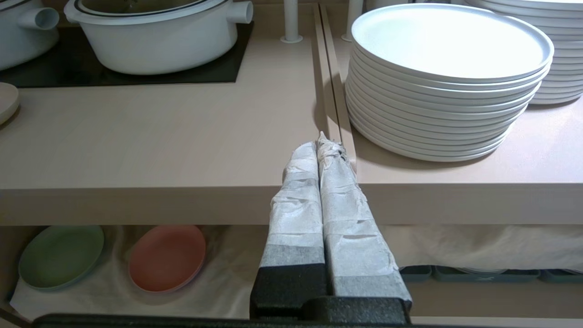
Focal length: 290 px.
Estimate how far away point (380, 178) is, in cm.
36.9
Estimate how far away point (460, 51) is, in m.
0.349
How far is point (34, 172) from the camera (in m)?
0.397
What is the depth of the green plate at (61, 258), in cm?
69.9
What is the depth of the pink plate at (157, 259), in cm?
75.5
